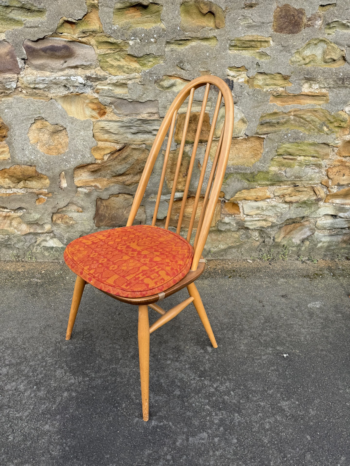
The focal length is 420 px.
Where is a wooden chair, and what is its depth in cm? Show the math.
Pixel: (167, 241)
Edge pixels: (144, 418), (218, 78)
Apparent span = √((218 - 144)² + (418 - 78)²) = 348 px
True span ≈ 109.5 cm
Depth = focal length · true span / apparent span = 420 · 109.5 / 348 = 132.2 cm
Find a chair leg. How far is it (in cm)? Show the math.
Pixel: (144, 358)
Edge pixels: (143, 305), (145, 420)
Apparent span = √((145 - 143)² + (420 - 305)²) = 115 px
True span ≈ 34.0 cm
Depth = focal length · true span / apparent span = 420 · 34.0 / 115 = 124.2 cm
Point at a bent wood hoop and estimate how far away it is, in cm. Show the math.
Pixel: (216, 163)
Edge pixels: (191, 268), (207, 75)
Apparent span = √((207 - 191)² + (268 - 75)²) = 194 px
True span ≈ 63.6 cm
Depth = focal length · true span / apparent span = 420 · 63.6 / 194 = 137.7 cm
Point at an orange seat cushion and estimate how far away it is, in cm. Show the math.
Pixel: (131, 259)
Edge pixels: (65, 259), (192, 260)
Apparent span = √((192 - 65)² + (260 - 259)²) = 127 px
True span ≈ 38.9 cm
Depth = focal length · true span / apparent span = 420 · 38.9 / 127 = 128.6 cm
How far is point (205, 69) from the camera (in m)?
1.680
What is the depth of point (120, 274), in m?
1.217
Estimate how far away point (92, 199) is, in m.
1.914
